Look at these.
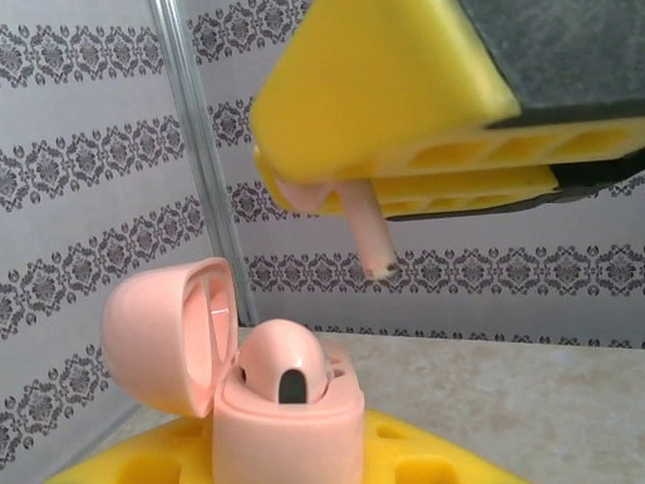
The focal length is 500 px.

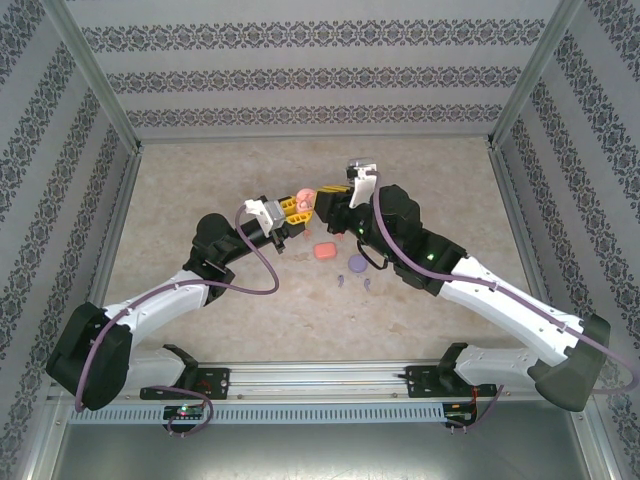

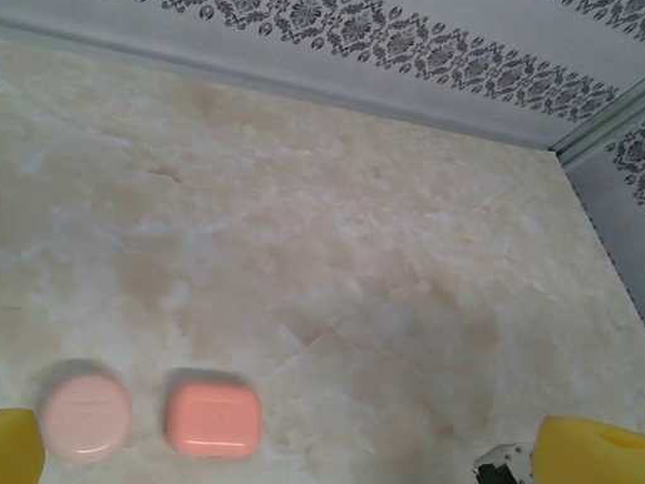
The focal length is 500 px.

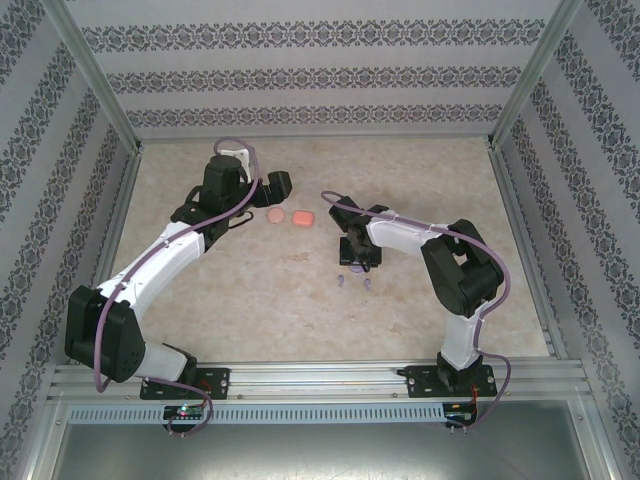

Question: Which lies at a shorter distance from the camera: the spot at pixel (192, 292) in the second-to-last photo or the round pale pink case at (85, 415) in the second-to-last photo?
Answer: The round pale pink case at (85, 415) in the second-to-last photo is closer to the camera.

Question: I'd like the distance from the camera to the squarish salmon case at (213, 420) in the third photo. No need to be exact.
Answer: About 0.29 m.

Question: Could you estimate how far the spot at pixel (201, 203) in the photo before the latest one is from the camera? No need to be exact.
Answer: Depth: 0.39 m.

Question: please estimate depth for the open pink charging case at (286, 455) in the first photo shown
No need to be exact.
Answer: 0.06 m.

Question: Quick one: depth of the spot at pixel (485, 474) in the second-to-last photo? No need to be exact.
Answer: 0.29 m or so.

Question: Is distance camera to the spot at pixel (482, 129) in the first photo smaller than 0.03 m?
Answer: No

